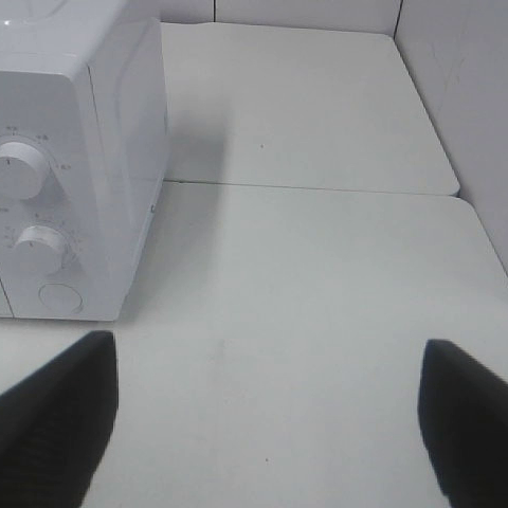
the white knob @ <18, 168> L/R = Left.
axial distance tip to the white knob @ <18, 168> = 244 millimetres.
